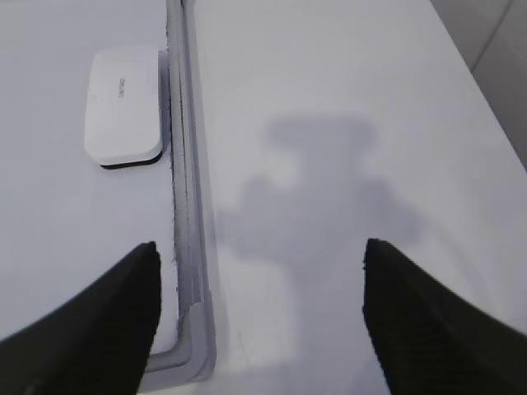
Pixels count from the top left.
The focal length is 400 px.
1. aligned with the white eraser within 0.05 metres? Reply YES or NO.
NO.
2. What's the approach-axis offset to the white eraser from the fingertips? Measure in metres. Round it.
Around 0.25 metres.
